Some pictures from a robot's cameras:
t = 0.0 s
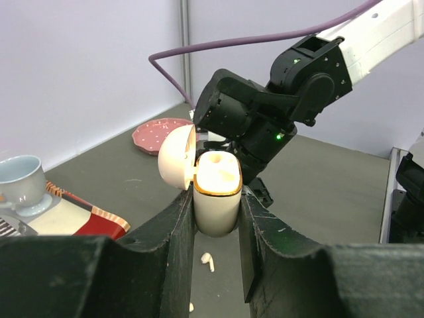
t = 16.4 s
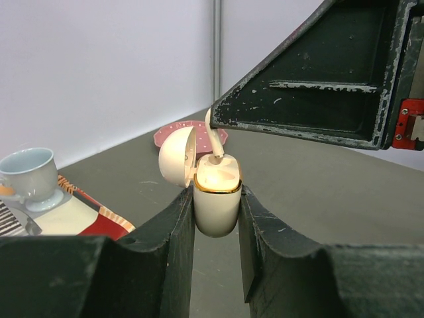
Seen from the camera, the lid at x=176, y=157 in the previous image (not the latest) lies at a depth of 11.0 centimeters.
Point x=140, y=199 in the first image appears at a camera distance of 54.9 centimeters.
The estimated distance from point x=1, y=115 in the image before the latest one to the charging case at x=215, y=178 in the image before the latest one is 62.8 centimeters.
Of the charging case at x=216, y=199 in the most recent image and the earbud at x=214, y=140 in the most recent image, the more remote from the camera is the earbud.
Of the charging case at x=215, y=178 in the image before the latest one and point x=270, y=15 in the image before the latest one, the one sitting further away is point x=270, y=15 in the image before the latest one.
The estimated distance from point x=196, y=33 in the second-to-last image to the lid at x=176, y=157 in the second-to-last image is 90.2 centimeters.
